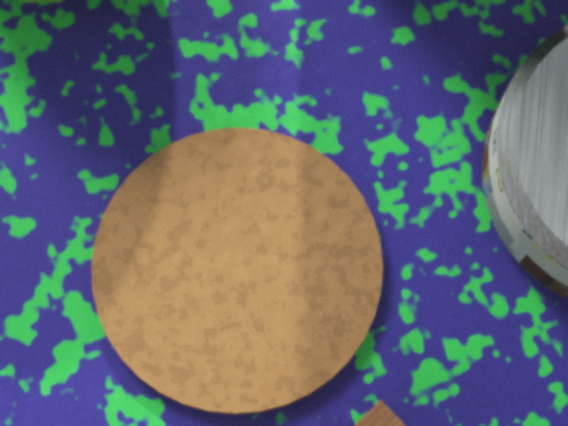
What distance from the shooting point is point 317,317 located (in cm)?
35.2

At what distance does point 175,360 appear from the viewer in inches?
13.75

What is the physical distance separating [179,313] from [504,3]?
0.142 m

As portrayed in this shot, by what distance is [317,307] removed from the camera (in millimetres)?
353

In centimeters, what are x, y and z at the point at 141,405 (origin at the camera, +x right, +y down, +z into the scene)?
(-4.1, 5.6, 35.0)

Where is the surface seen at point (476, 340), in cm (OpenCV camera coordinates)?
(5.7, 3.8, 35.4)

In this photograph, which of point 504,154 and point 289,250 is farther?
point 289,250

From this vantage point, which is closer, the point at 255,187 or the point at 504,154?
the point at 504,154

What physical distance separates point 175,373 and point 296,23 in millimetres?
116

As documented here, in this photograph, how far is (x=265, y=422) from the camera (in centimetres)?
34.9

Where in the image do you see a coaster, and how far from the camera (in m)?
(237, 270), 0.356 m

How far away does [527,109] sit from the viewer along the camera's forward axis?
13.20 inches

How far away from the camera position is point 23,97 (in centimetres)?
37.4

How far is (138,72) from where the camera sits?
37.6 centimetres

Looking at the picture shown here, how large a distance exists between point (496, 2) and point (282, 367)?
134 millimetres

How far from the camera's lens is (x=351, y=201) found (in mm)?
361

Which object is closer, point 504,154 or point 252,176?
point 504,154

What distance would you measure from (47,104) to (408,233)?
118 mm
